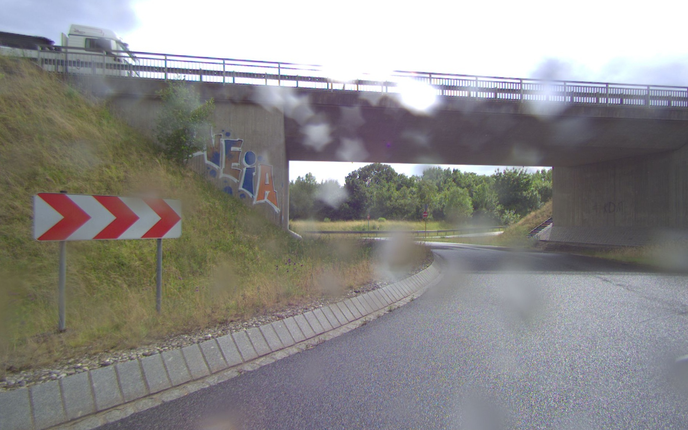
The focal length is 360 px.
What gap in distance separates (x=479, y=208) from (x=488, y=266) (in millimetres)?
61325

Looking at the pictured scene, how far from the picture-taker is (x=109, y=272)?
627 centimetres

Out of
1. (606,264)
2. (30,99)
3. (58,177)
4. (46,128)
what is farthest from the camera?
(606,264)

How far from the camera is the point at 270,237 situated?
10351 millimetres

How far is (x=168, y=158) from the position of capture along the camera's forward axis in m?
11.5

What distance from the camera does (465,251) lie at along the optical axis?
642 inches

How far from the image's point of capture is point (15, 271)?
560 cm

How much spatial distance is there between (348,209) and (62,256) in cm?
6936

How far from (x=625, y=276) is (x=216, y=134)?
13053 millimetres

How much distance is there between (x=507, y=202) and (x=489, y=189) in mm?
5612

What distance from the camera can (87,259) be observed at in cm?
629

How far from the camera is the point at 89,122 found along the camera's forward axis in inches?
411

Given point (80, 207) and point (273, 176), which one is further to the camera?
point (273, 176)

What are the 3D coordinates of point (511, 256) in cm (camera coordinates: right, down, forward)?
(660, 159, 1403)

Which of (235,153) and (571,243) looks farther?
(571,243)

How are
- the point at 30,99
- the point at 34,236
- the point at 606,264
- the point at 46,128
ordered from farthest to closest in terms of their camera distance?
1. the point at 606,264
2. the point at 30,99
3. the point at 46,128
4. the point at 34,236

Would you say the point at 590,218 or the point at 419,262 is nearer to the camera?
the point at 419,262

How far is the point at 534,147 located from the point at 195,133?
17.5m

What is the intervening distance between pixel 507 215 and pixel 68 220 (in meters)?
72.1

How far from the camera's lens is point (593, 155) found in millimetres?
22894

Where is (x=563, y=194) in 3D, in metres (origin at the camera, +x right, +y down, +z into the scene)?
(16.71, -1.48, 27.12)

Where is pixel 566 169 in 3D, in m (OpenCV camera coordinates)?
(16.80, -3.30, 26.87)

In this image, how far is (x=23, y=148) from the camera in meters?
8.06
